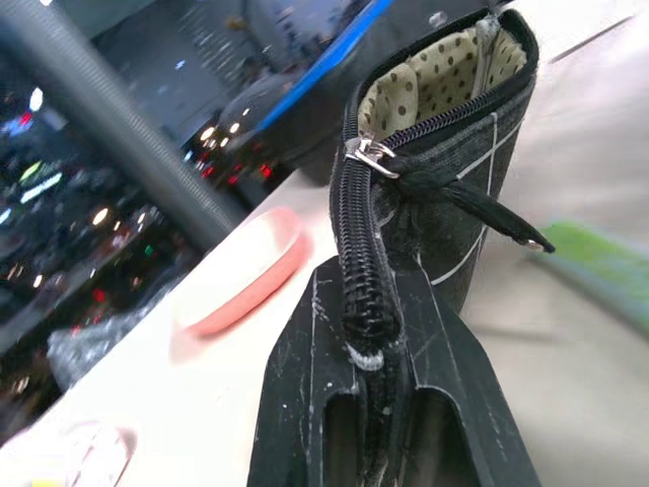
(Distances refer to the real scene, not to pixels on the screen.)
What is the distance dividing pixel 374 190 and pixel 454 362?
0.045 meters

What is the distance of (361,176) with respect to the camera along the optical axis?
3.56 inches

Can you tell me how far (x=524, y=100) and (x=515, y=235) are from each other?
0.161 ft

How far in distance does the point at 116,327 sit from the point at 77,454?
0.681 m

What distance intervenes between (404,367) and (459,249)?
85 millimetres

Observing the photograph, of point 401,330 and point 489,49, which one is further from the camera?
point 489,49

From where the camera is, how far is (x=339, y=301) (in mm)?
72

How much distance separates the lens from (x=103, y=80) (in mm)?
670

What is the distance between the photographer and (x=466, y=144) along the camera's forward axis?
0.116 m

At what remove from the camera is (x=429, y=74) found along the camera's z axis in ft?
0.552

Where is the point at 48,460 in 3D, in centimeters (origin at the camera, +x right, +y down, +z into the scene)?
(-18.3, 14.0, 26.9)

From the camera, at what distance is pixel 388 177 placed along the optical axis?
0.095m

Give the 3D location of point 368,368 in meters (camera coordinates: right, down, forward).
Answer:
(0.006, 0.018, 0.060)

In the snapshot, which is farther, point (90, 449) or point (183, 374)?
point (183, 374)

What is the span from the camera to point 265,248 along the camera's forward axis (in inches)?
17.10

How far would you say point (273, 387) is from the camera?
0.203 feet

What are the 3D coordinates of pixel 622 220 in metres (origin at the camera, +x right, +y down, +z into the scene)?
(0.134, -0.012, 0.185)

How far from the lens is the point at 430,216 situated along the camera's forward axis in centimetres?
11.3

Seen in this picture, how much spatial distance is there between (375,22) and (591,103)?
0.675ft

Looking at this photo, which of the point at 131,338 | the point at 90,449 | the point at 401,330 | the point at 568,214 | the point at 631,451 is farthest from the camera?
the point at 131,338

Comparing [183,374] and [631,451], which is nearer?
[631,451]

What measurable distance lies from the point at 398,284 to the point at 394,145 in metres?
0.042

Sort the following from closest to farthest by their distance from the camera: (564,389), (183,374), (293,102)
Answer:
(564,389), (183,374), (293,102)
